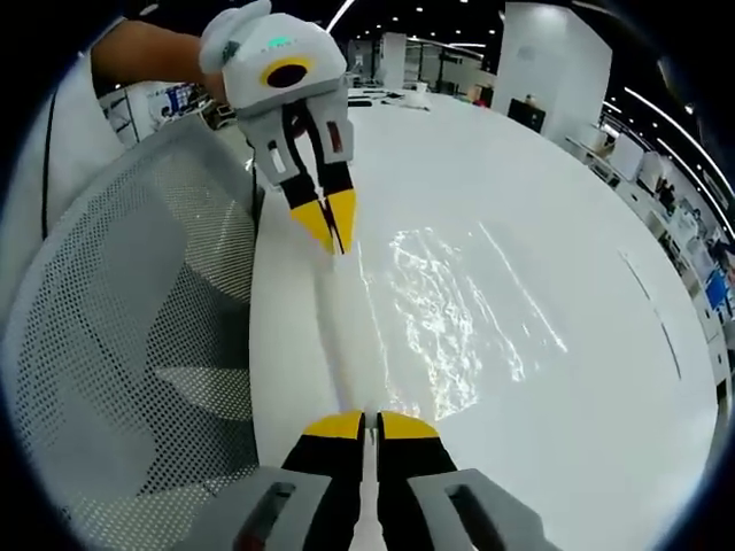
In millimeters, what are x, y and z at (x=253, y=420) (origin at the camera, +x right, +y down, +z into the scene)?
(-77, 86, 134)

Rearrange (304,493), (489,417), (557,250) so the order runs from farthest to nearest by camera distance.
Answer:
1. (557,250)
2. (489,417)
3. (304,493)

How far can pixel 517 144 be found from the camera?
53.6 cm

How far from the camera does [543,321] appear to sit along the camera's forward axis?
18.3 centimetres

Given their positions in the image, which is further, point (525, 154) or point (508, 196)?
point (525, 154)

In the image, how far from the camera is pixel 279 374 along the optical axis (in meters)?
0.154

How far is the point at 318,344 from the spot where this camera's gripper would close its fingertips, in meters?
0.065

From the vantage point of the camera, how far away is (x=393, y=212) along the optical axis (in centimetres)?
26.0

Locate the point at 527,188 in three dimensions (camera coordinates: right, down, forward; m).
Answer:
(0.289, -0.190, 0.341)

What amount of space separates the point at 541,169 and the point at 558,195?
5.48 inches

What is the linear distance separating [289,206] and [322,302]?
0.258ft

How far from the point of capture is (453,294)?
0.198m

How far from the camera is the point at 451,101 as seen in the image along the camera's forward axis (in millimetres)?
920

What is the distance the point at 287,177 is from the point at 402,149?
31.2 cm

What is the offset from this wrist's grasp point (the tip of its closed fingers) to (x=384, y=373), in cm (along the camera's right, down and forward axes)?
(0.0, -0.1, 3.1)

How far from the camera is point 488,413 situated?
0.459 feet

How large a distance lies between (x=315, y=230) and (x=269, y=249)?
7.5 centimetres

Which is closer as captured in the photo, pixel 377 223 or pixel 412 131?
pixel 377 223

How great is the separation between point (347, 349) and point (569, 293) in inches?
9.71

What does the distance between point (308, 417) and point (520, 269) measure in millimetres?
240

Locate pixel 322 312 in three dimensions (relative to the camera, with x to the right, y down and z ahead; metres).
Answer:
(-0.035, 0.015, 0.184)

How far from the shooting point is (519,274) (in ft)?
0.704

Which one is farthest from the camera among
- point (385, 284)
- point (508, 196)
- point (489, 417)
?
point (508, 196)

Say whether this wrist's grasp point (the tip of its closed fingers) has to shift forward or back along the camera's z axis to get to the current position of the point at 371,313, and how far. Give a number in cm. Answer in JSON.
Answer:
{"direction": "forward", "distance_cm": 5.8}

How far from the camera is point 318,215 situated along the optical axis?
0.170 m

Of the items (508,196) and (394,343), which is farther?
(508,196)

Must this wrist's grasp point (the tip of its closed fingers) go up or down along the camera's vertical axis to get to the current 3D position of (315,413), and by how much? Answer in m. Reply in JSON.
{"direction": "down", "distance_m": 0.022}
